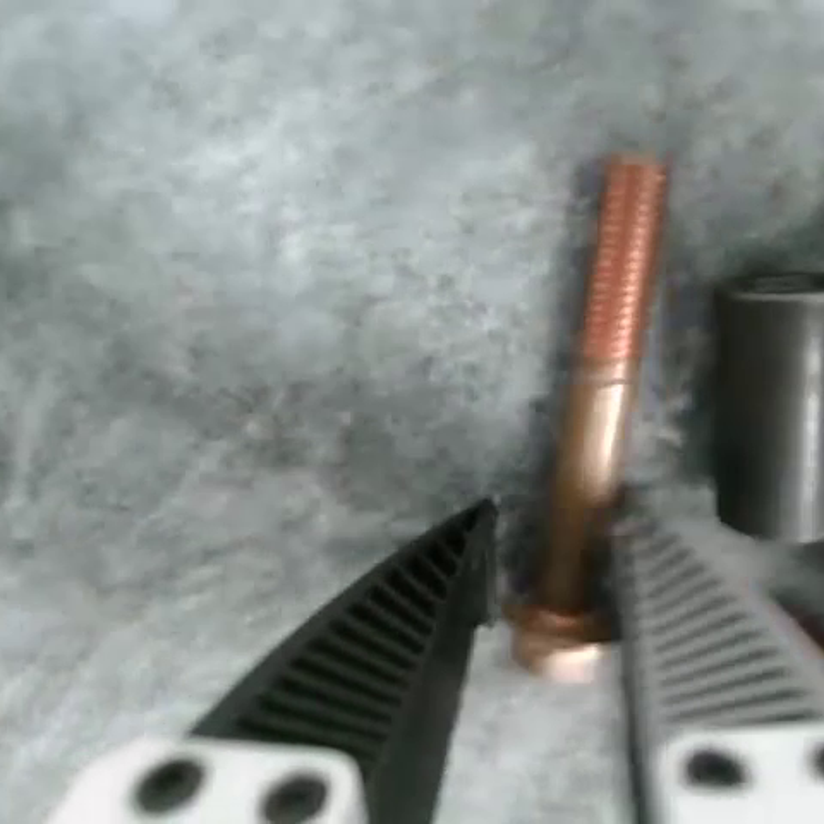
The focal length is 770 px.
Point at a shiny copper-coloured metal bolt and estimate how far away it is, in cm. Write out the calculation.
Pixel: (557, 627)
Edges: (549, 674), (625, 156)
Span in the image = √((625 - 549)² + (674 - 156)²) = 524 px
Physical span ≈ 8.1 cm
Depth = focal length × physical span / span in the image = 770 × 8.1 / 524 = 11.9 cm
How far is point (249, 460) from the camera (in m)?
0.126
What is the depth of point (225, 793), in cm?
7.1
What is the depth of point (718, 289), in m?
0.113
